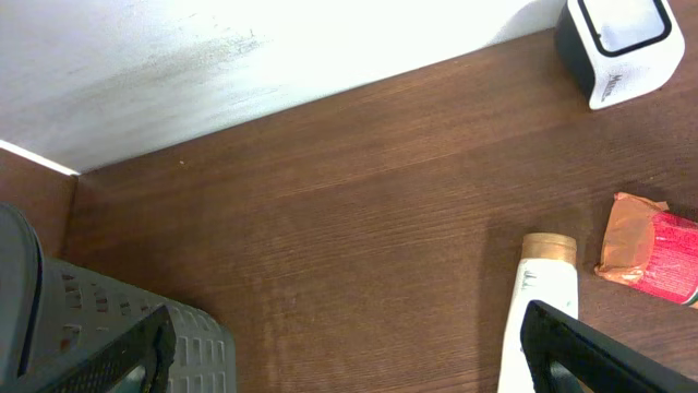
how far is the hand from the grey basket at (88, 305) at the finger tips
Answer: about 22.1 centimeters
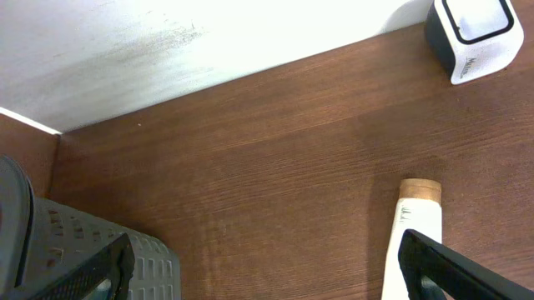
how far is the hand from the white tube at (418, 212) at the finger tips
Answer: about 30.5 centimeters
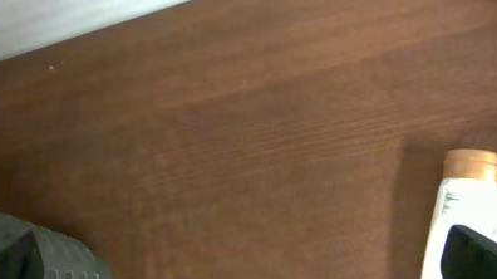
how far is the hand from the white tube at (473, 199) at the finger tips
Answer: about 30.4 centimeters
